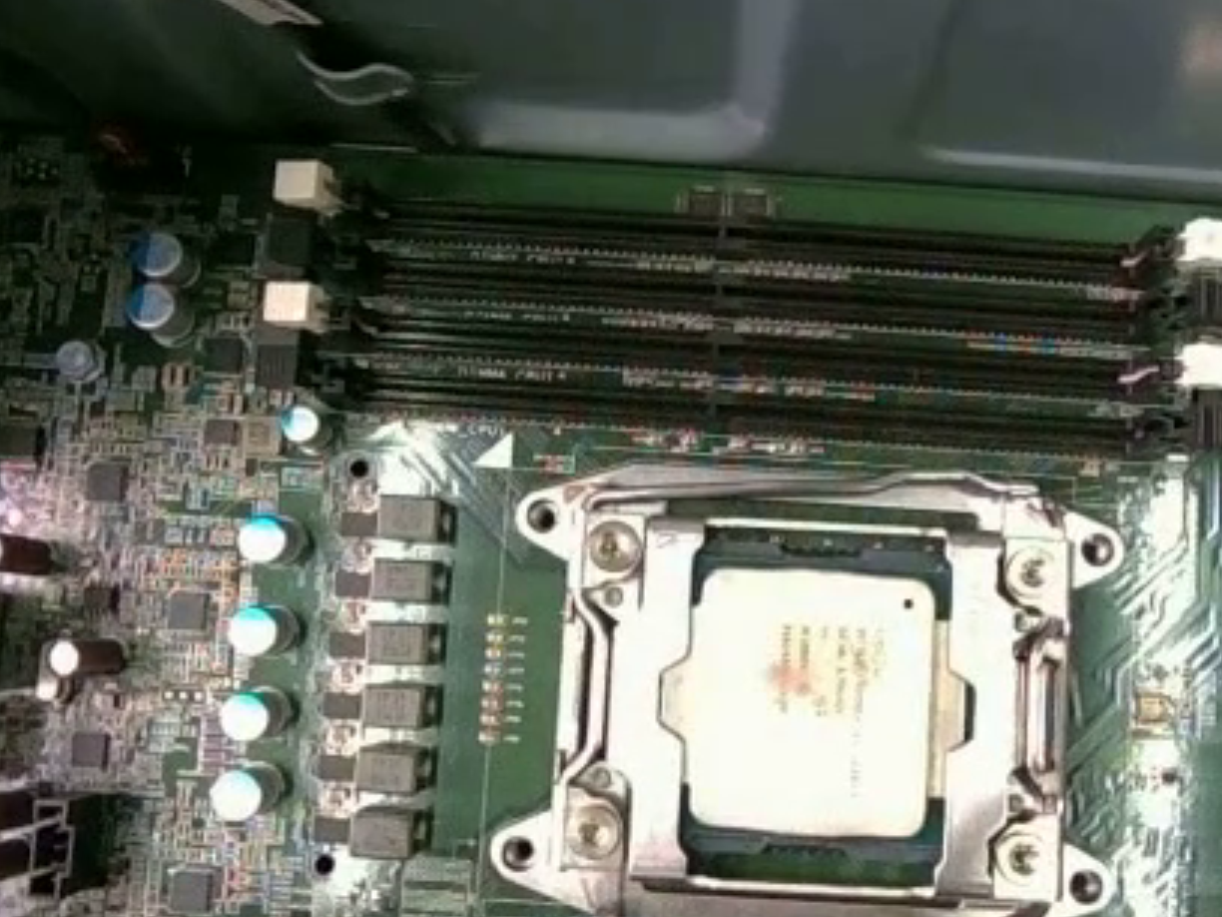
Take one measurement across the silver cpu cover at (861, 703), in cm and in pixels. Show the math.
Real size ≈ 8.3 cm
Opposite edges: (562, 695), (1068, 710)
Size in pixels = √((1068 − 562)² + (710 − 695)²) = 506 px
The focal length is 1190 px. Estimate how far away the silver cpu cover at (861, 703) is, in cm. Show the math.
Depth = focal length × real size / size in pixels = 1190 × 8.3 / 506 = 19.5 cm
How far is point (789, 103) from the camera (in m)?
0.19
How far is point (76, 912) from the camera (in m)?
0.19
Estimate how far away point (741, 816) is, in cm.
19.0
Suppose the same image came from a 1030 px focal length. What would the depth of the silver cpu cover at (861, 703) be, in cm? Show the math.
Depth = focal length × real size / size in pixels = 1030 × 8.3 / 506 = 16.9 cm
